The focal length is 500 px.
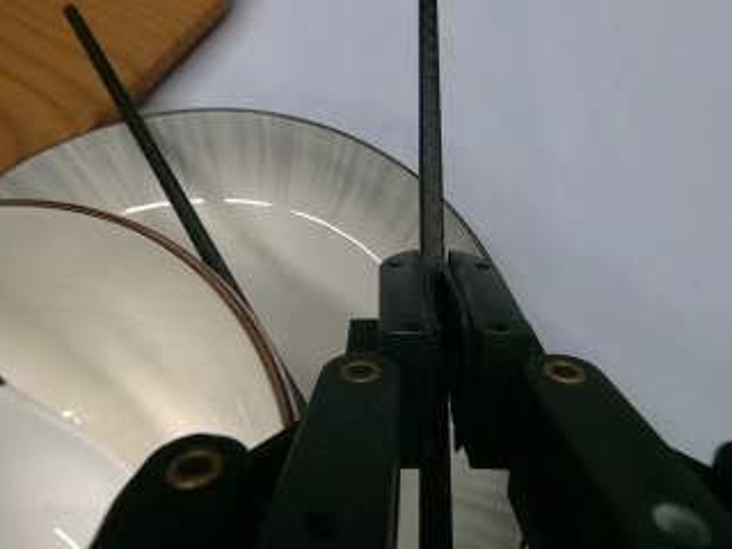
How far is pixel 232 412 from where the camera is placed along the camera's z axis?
0.428 ft

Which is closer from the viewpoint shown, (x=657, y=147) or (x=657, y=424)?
(x=657, y=424)

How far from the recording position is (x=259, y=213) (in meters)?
0.167

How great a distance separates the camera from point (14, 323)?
119 mm

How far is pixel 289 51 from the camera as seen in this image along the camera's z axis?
0.204 m

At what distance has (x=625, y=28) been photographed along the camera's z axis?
0.703 ft

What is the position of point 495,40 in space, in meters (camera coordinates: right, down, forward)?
(0.056, -0.101, 0.210)

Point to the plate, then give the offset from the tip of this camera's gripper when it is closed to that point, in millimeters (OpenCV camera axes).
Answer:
(296, 195), offset (-37, -33, 55)

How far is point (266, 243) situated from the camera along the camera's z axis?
16.5cm

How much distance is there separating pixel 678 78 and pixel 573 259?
10.3 cm

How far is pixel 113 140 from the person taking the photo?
15.6 cm

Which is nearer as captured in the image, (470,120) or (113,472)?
(113,472)

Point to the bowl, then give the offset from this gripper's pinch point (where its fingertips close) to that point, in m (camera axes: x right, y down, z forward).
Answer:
[78, 309], offset (-0.086, 0.002, 0.016)

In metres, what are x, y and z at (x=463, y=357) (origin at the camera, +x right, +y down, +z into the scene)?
(0.016, 0.014, 0.081)

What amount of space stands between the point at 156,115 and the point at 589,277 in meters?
0.154

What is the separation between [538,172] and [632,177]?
38 mm

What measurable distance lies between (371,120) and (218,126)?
0.062 metres

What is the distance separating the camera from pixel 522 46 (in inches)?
8.23

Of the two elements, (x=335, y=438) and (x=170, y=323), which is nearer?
(x=335, y=438)
